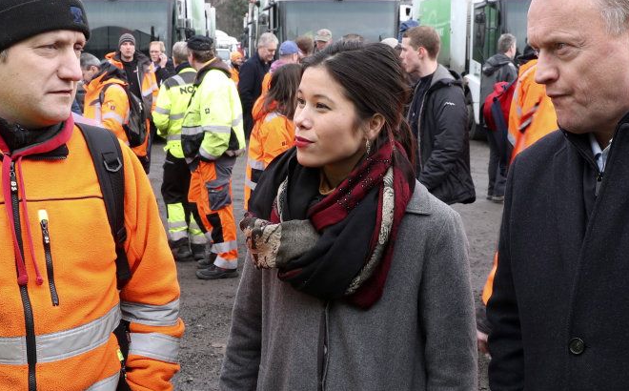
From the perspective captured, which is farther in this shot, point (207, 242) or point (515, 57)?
point (515, 57)

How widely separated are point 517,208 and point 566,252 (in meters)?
0.24

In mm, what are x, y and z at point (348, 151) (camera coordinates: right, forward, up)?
(90, 2300, 116)

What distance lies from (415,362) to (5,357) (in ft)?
3.49

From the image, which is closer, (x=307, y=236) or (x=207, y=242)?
(x=307, y=236)

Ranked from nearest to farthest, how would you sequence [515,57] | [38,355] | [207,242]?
[38,355], [207,242], [515,57]

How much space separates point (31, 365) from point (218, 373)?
366 centimetres

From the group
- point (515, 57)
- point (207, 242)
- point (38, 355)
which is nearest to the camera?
point (38, 355)

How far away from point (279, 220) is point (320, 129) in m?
0.29

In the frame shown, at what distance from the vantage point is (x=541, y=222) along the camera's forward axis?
1.93 metres

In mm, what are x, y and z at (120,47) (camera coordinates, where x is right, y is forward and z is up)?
(-2476, 11029, 1879)

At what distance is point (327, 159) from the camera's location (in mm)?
2299

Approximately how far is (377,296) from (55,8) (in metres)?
1.11

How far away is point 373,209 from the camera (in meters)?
2.20

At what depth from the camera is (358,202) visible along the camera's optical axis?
2226mm

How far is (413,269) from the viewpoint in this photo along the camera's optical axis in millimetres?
2272

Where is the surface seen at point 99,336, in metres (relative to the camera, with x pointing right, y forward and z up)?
(-0.57, 2.24, -0.37)

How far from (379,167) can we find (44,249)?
89 cm

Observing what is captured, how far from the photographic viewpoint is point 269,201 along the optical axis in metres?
2.42

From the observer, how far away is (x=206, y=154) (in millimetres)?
8188

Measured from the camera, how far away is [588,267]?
1.74 metres

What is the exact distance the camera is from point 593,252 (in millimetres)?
1738

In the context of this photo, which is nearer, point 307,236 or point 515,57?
point 307,236
